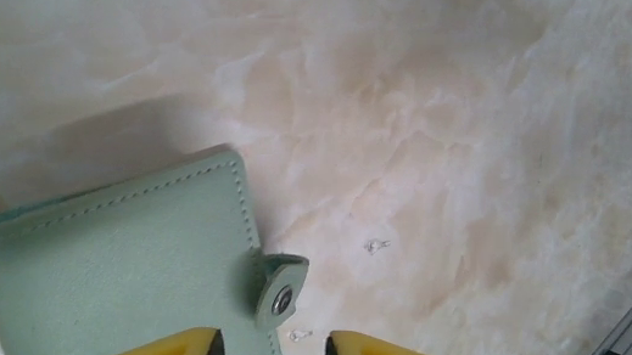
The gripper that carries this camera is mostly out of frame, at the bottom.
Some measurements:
Query: Is the separation between the wallet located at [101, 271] and the tool tip below 10 centimetres?
Result: yes
